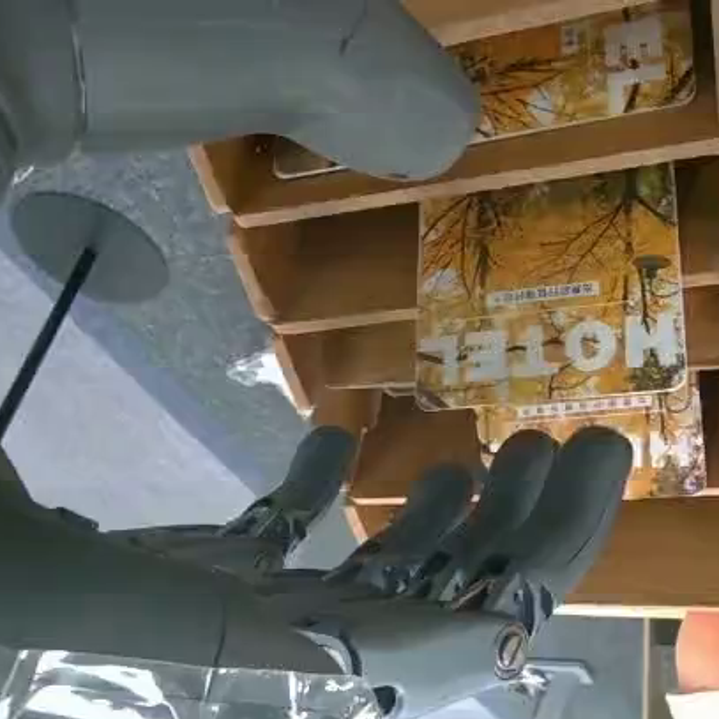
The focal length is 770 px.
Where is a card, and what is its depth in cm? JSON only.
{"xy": [552, 301], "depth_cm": 15.0}
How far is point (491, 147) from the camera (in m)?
0.14
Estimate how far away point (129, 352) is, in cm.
170.3
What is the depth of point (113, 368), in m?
1.77
